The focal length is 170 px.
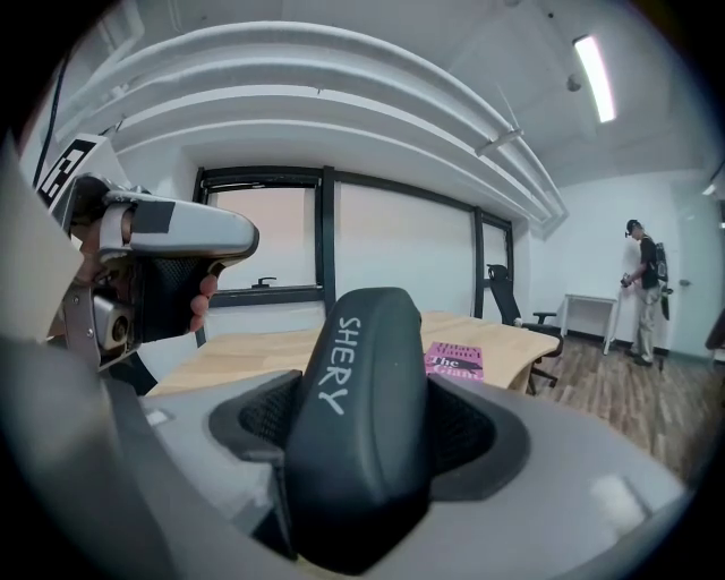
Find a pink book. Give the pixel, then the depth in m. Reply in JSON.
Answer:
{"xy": [455, 358], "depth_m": 0.434}

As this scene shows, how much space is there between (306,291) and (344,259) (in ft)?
1.22

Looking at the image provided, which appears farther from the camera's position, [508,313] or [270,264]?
[508,313]

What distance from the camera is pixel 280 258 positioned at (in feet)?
3.66

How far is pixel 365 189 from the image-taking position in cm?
128.6

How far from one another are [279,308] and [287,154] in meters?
1.03

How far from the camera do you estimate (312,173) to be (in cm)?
106.4

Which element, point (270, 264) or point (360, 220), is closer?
point (270, 264)

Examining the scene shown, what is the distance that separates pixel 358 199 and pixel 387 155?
402mm

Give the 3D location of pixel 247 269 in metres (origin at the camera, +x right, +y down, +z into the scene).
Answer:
(-0.798, -0.144, 1.038)

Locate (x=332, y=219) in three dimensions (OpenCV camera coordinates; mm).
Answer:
(-216, -480, 1104)

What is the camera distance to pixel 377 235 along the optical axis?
1.36 m

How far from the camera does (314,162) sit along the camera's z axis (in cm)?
101.4

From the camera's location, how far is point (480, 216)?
1.72 m

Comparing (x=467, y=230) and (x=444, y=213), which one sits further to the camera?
(x=467, y=230)

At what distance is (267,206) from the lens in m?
1.04

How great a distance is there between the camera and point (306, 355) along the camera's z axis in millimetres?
554

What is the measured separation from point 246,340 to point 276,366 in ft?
1.04
